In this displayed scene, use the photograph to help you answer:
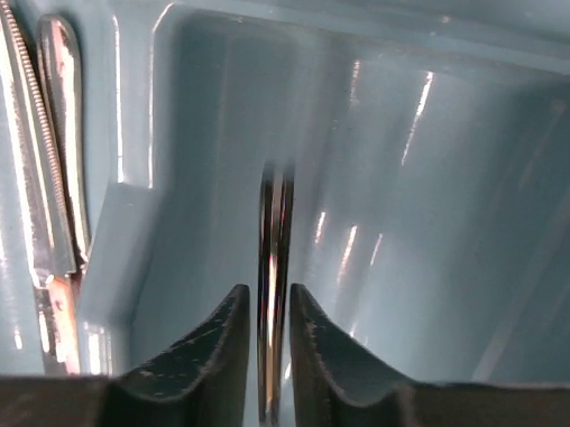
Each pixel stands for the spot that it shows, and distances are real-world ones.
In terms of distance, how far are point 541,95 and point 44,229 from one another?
0.628ft

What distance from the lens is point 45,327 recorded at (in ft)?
0.704

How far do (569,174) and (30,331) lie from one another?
239 millimetres

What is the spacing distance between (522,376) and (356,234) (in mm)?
73

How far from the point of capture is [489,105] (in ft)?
0.437

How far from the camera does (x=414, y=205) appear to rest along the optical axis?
0.157 m

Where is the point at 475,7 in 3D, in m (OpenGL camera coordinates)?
(0.045, 0.049, -0.107)

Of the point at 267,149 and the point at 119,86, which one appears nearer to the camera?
the point at 119,86

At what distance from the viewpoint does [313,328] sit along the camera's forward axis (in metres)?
0.100

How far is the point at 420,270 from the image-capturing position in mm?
165

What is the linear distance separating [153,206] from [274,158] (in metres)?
0.051

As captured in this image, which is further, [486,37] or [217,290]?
[217,290]

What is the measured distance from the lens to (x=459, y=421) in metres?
0.031

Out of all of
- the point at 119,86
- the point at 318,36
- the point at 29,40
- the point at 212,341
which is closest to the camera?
the point at 212,341

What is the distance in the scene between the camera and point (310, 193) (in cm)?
16.5

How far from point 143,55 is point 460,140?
3.88 inches

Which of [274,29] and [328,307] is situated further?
[328,307]

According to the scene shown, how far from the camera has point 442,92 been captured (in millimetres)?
140

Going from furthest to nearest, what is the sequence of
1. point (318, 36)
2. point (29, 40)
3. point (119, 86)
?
point (29, 40), point (318, 36), point (119, 86)

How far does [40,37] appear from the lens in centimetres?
15.5

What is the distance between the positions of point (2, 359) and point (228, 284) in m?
0.147

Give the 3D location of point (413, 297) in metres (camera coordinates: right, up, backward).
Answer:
(0.050, -0.033, -0.169)

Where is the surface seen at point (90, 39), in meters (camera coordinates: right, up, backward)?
(-0.068, 0.060, -0.154)
